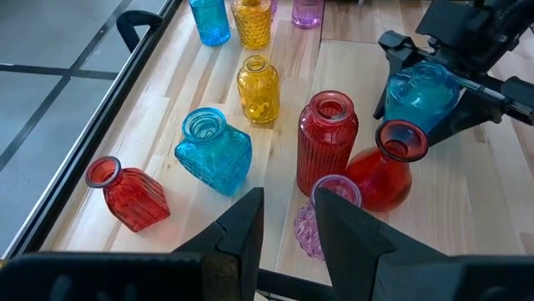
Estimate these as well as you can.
To get the red vase near (134, 196) out of the picture by the longest sideways route, do I slide it left or right?
Right.
With the camera turned upside down around its lens axis, which side of the red vase near (134, 196) would the yellow vase near (259, 87) be on, left or right?
Left.
If fog creeps into the image from the bottom edge, which of the yellow vase near (259, 87) or the red vase near (134, 196) is swallowed first?
The red vase.
